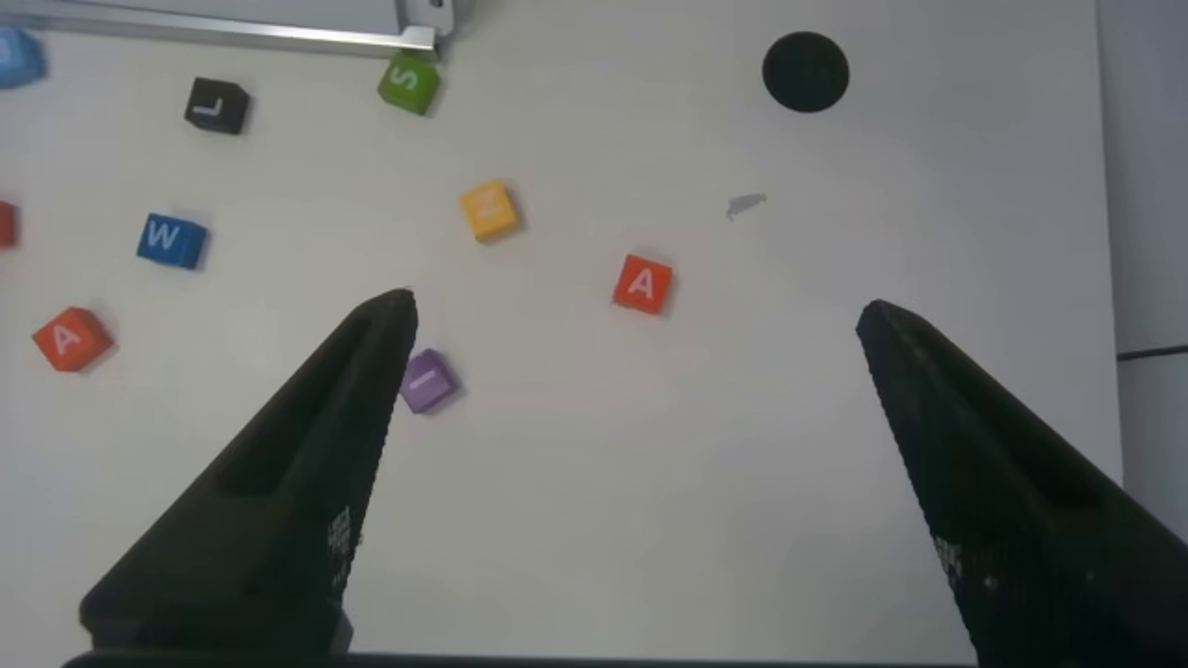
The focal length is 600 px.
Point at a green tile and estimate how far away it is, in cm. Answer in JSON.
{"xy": [411, 82], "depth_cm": 38.8}
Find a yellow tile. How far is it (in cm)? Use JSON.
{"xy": [489, 210], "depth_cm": 37.9}
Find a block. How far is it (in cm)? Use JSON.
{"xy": [71, 340], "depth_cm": 37.1}
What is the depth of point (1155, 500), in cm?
37.8
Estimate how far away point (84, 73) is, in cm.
40.8
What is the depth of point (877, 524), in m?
0.370
